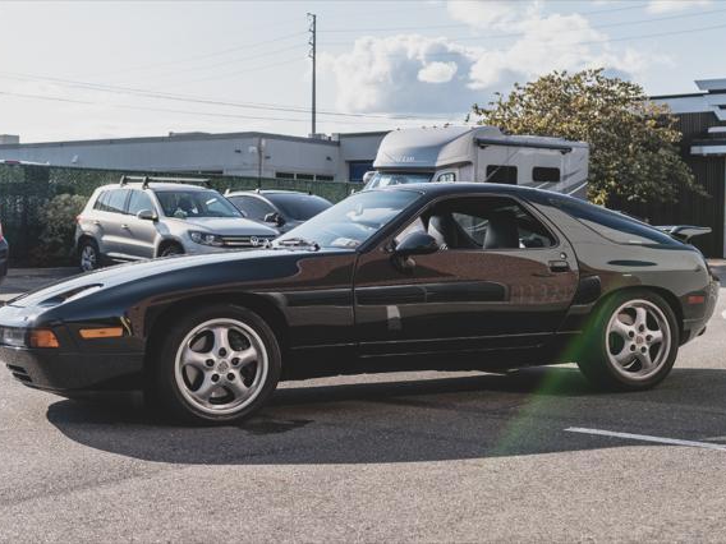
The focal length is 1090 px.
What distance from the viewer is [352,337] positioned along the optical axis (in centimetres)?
644

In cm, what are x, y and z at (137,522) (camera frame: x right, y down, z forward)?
(-88, 98, 425)

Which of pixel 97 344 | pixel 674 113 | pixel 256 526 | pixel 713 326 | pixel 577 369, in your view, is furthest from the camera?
pixel 674 113

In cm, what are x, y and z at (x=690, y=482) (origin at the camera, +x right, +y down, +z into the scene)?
(149, 95, 490)

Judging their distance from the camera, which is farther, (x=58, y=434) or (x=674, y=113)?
(x=674, y=113)

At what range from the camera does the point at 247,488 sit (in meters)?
4.78

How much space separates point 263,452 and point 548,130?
29.7 m

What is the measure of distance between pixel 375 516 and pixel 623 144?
31.2 m

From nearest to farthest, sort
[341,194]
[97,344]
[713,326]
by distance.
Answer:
[97,344] → [713,326] → [341,194]

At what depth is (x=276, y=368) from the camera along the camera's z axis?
624cm

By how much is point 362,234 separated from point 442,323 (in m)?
0.74

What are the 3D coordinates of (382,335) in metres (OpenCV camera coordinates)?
(0.12, 0.38, 6.51)

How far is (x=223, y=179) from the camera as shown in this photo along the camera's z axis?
2725cm

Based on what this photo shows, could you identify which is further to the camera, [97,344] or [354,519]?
[97,344]

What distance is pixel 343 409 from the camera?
677 centimetres

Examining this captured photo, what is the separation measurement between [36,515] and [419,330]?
2858 millimetres

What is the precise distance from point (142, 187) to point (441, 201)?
1154 cm

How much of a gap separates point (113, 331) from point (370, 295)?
152 centimetres

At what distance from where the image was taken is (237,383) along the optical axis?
617 centimetres

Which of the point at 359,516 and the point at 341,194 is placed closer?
the point at 359,516

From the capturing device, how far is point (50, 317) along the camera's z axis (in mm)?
5966

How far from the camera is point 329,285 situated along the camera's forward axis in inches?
252

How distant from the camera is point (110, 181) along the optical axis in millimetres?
24318
